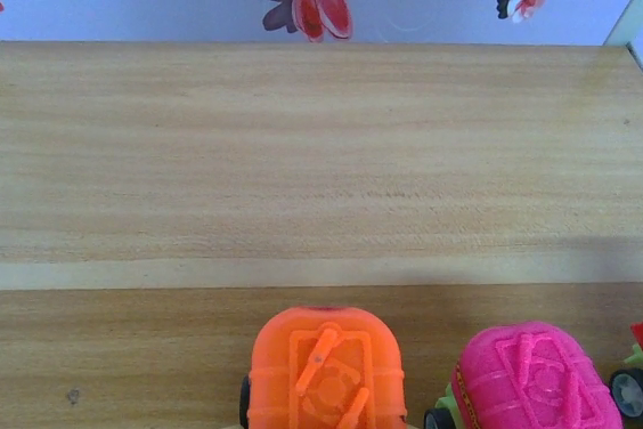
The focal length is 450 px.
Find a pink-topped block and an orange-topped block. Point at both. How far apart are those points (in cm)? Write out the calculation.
Pink-topped block: at (537, 405), depth ≈ 8.1 cm
Orange-topped block: at (326, 413), depth ≈ 7.0 cm
Gap across the image ≈ 3.9 cm
Depth gap = 8.1 - 7.0 = 1.1 cm
Straight-line distance = sqrt(gap across the image^2 + depth gap^2) = sqrt(3.9^2 + 1.1^2) = 4.1 cm
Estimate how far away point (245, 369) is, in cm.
11.7
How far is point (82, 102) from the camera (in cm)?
16.6
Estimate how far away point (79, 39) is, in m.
0.36
